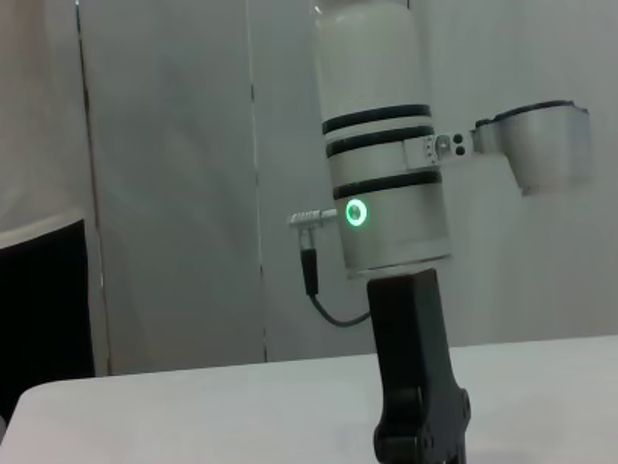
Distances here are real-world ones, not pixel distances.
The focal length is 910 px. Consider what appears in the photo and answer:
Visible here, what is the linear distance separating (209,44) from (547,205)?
848mm

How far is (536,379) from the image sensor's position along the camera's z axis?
2.493ft

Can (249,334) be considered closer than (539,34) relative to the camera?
No

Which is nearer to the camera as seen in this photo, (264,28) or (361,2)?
(361,2)

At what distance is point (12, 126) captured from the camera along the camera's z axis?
3.801 ft

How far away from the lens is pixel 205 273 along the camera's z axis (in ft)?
6.437

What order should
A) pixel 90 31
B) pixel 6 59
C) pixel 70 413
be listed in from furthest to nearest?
pixel 90 31
pixel 6 59
pixel 70 413

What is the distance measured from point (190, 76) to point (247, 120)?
145 mm

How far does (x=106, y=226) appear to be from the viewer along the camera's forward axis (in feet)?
6.287

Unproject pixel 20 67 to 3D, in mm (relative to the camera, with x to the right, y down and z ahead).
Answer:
(-354, -203, 1153)

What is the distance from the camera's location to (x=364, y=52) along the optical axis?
1.452 ft

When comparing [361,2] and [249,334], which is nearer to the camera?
[361,2]

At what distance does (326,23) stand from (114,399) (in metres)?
0.384

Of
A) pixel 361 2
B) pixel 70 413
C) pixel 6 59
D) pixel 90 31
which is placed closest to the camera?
pixel 361 2

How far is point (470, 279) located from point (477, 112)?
305 millimetres

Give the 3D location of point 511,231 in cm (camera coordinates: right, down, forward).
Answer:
(32.0, -0.1, 143.7)

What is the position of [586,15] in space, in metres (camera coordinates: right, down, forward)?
(0.357, -0.278, 1.164)

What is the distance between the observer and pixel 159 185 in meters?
1.916

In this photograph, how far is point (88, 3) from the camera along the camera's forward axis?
6.013 feet

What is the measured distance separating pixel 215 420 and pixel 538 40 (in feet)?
2.756

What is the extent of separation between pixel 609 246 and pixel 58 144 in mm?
735

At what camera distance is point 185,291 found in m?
1.963

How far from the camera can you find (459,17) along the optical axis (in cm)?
155.1
